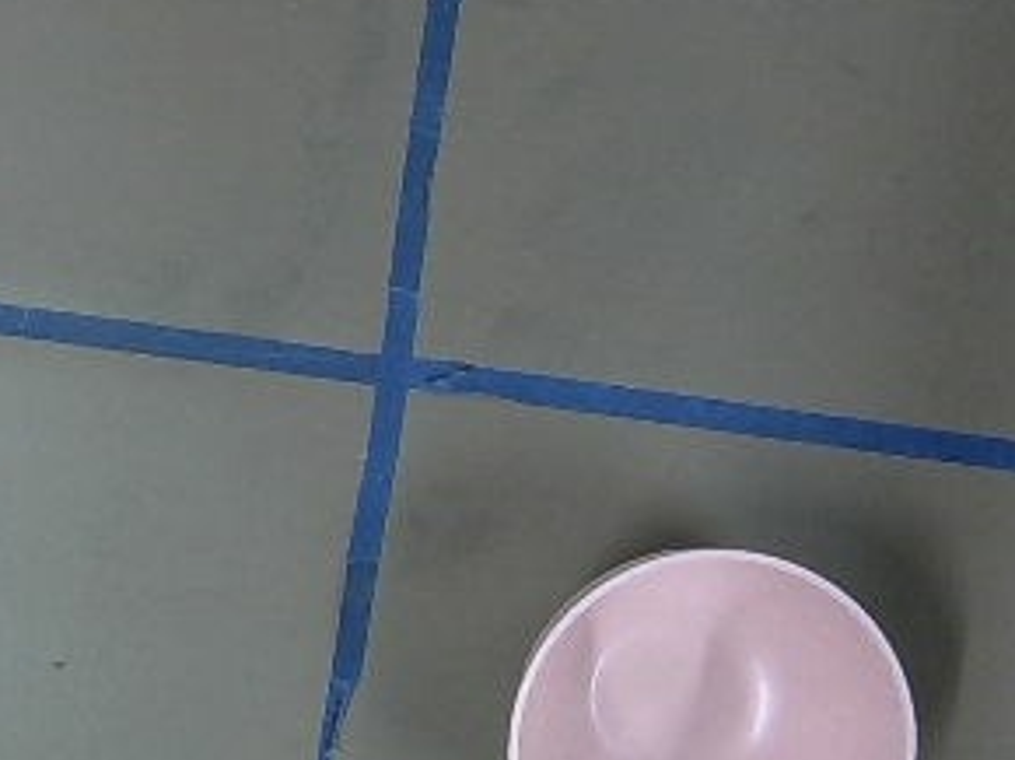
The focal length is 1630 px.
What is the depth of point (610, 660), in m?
0.53
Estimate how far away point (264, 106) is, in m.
0.51
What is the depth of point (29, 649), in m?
0.53
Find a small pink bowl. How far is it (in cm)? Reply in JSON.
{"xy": [712, 737], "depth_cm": 52.8}
